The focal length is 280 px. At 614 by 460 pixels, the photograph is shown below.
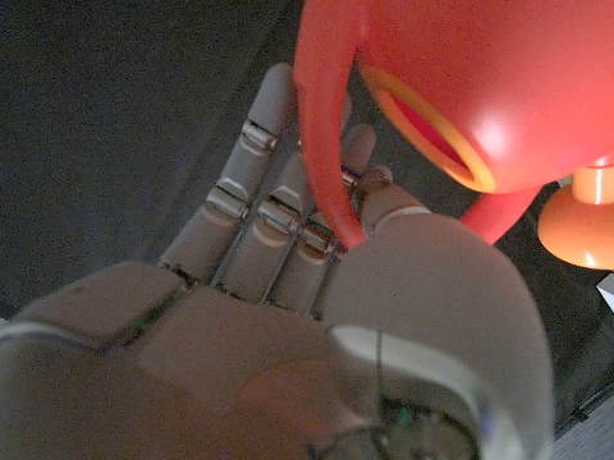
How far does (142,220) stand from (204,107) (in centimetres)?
25.9

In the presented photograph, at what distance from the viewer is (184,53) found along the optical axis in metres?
0.51

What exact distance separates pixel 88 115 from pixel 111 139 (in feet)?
0.17

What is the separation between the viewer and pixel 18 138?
568 mm

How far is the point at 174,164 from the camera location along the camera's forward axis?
57.4 centimetres

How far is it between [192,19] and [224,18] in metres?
0.06

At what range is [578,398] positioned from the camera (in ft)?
3.83

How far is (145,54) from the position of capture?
51.4 centimetres

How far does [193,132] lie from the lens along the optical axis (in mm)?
553

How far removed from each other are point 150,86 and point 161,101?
2.9 centimetres

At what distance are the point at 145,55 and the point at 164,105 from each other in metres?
0.08

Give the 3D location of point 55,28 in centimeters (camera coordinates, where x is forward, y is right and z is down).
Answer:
(50.9, -43.1, -31.9)

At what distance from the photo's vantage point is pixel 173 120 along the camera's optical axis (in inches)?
21.52

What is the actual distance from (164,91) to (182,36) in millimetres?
91

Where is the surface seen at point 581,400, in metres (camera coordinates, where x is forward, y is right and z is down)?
(1.174, 1.182, 0.681)

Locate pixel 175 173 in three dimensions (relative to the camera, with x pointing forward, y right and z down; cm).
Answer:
(57.9, -26.2, -10.4)

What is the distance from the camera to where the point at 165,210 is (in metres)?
0.61

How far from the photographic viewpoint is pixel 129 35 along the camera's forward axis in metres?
0.51
